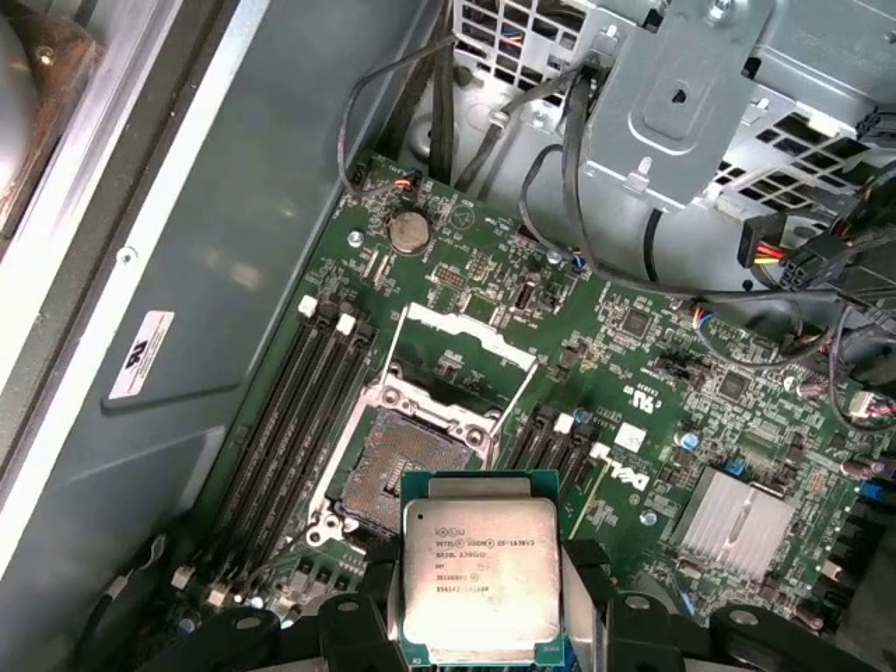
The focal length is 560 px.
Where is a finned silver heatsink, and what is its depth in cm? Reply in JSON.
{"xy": [732, 525], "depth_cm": 26.9}
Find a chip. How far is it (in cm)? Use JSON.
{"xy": [636, 322], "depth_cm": 27.9}
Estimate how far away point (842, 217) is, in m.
0.201
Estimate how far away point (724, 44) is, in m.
0.196
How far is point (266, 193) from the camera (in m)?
0.207
